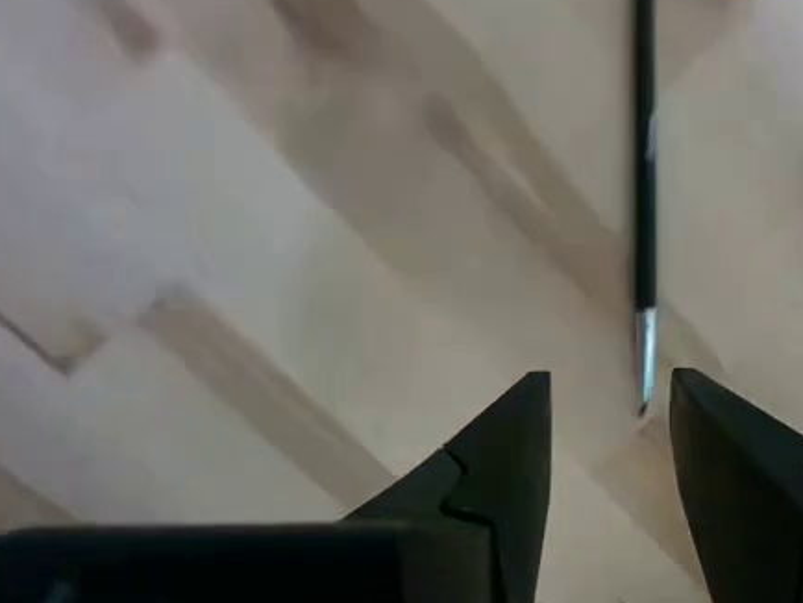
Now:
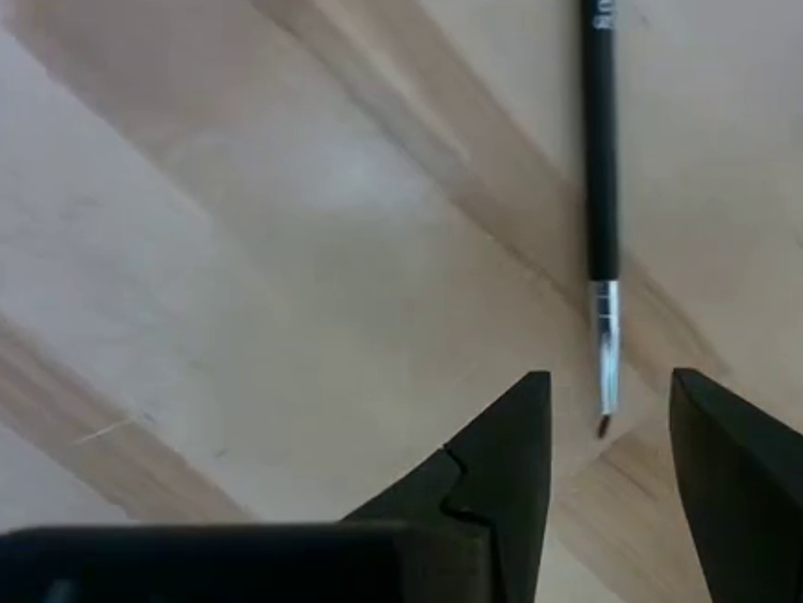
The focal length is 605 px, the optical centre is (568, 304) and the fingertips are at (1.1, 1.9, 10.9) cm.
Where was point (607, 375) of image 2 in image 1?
[647, 370]
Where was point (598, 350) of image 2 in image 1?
[641, 353]
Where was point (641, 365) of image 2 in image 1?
[666, 364]
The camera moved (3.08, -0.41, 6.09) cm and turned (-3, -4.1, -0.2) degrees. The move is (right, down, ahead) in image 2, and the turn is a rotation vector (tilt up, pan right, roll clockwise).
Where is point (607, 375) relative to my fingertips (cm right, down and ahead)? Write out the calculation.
Match in image 1: (647, 370)
Lens distortion: small
Corrected for the turn = (647, 370) rotated by (3, 4.1, 0.2) degrees = (691, 339)
Shift in x = 691 - 607 = 84 px
Pixels from centre = 691 - 568 = 123 px
Depth = (focal length * move right - pixels from centre * move ahead) / shift = (605 * 3.08 - 123 * 6.09) / 84 = (1863.4 - 749.07) / 84 = 1114.33 / 84 = 13.3 cm
Right of the camera = (x - centre x) * depth / focal length = (607 - 568) * 13.3 / 605 = 0.9 cm
Down from the camera = (y - centre y) * depth / focal length = (375 - 304) * 13.3 / 605 = 1.6 cm
From the fingertips = (right, down, depth) - fingertips = (0.9, 1.6, 13.3) - (1.1, 1.9, 10.9) = (-0.2, -0.3, 2.4) cm
Would the fingertips close on that exact spot? no
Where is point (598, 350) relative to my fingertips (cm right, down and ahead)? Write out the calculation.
Match in image 1: (641, 353)
Lens distortion: small
Corrected for the turn = (641, 353) rotated by (3, 4.1, 0.2) degrees = (685, 322)
Shift in x = 685 - 598 = 87 px
Pixels from centre = 685 - 568 = 117 px
Depth = (focal length * move right - pixels from centre * move ahead) / shift = (605 * 3.08 - 117 * 6.09) / 87 = (1863.4 - 712.53) / 87 = 1150.87 / 87 = 13.2 cm
Right of the camera = (x - centre x) * depth / focal length = (598 - 568) * 13.2 / 605 = 0.7 cm
Down from the camera = (y - centre y) * depth / focal length = (350 - 304) * 13.2 / 605 = 1.0 cm
From the fingertips = (right, down, depth) - fingertips = (0.7, 1.0, 13.2) - (1.1, 1.9, 10.9) = (-0.4, -0.9, 2.3) cm
Would the fingertips close on that exact spot? no
